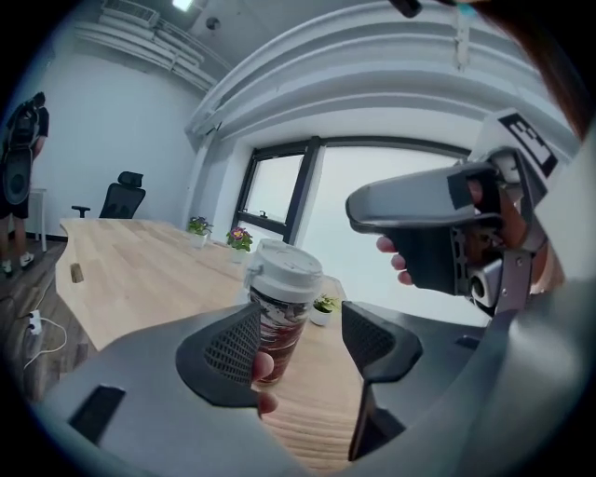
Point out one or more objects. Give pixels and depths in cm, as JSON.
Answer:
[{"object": "cup", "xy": [277, 321], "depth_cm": 12.1}]

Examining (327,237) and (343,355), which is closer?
(343,355)

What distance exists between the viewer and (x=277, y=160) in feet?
4.831

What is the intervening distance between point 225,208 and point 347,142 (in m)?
1.506

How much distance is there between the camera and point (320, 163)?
1179mm

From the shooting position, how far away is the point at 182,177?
1814 millimetres

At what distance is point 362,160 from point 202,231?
1197mm

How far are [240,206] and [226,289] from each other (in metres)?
1.546

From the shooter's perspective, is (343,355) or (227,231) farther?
(227,231)

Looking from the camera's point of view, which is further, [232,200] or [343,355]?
[232,200]

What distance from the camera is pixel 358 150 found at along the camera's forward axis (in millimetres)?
1007

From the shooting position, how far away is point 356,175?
1.016 m

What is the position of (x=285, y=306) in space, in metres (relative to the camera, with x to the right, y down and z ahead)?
(-0.013, 0.062, 0.118)

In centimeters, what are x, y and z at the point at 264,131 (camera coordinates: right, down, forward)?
(-36.3, -107.6, 121.5)

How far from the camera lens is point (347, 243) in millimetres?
1027

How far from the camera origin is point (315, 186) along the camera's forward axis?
1202mm

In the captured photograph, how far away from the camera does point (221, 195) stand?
4.922 feet

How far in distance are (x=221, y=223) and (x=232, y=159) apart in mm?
785
